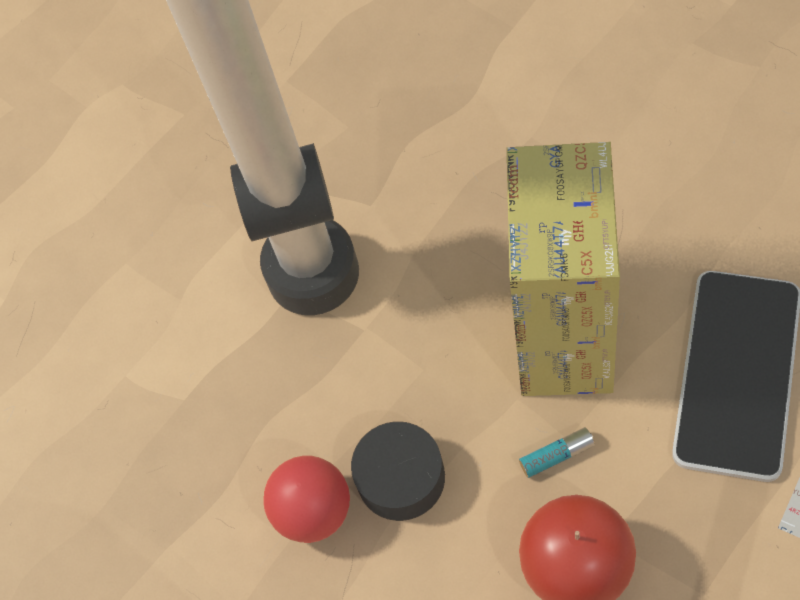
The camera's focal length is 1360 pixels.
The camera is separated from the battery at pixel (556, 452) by 90 centimetres.
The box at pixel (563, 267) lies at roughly 78 centimetres from the camera.
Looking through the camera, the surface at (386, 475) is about 89 centimetres away.
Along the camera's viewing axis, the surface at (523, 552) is 84 centimetres out.
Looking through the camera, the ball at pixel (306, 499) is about 86 centimetres away.
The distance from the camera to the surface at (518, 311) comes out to 82 centimetres.
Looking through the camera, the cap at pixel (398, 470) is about 89 centimetres away.
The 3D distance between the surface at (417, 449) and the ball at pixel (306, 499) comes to 8 centimetres.
